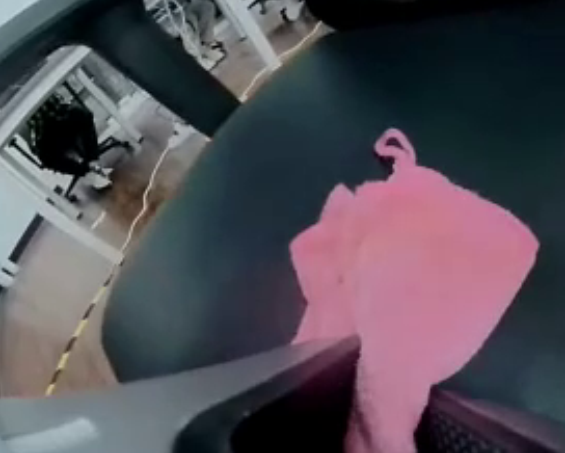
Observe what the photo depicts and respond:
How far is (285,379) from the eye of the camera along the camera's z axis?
7.6 cm

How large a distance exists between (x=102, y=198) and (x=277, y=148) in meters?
2.144

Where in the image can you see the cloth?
(420, 262)

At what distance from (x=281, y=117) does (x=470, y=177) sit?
17.3 cm

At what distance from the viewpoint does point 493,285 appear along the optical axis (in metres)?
0.096

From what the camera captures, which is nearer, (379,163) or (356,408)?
(356,408)

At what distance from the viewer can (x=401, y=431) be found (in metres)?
0.094

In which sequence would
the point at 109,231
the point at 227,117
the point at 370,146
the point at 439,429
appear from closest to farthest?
the point at 439,429 < the point at 370,146 < the point at 227,117 < the point at 109,231

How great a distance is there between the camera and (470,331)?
96 mm

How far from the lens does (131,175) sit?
1.934 m

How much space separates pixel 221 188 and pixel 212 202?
0.043 ft

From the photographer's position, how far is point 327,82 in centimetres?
26.3

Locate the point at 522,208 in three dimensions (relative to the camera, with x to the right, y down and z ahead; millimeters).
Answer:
(94, -6, 99)

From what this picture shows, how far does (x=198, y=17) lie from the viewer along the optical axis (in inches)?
85.19

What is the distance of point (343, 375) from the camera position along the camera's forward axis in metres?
0.098

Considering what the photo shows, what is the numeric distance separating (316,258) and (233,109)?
240 mm

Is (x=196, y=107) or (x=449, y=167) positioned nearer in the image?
(x=449, y=167)

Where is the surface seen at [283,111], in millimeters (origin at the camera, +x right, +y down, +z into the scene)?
(-2, -97, 262)
